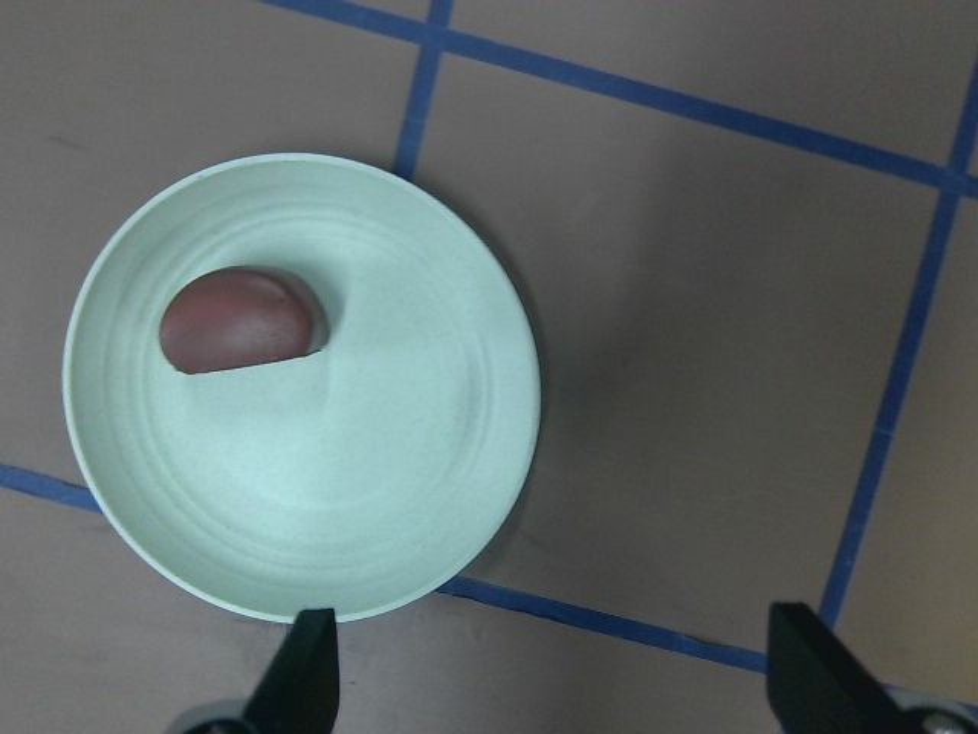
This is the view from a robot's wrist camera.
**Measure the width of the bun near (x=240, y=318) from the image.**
About 40 mm

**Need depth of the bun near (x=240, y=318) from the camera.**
About 278 mm

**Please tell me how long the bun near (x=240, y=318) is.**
About 63 mm

